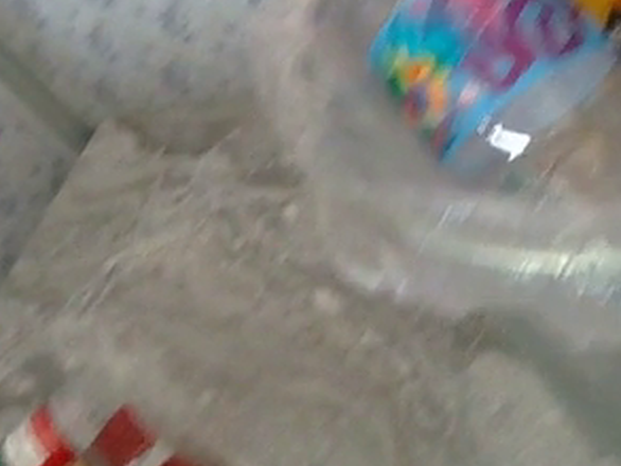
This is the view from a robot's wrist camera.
the spot at (64, 85) distance from viewpoint ... 38.3 in.
farther of the spot at (513, 225) and the spot at (535, 87) ... The spot at (535, 87).
distance between the spot at (64, 85) and the spot at (607, 140) ... 32.5 in.
lens-to-spot at (376, 183) distance ... 9.2 in.
the spot at (291, 60) distance from viewpoint ... 11.5 in.
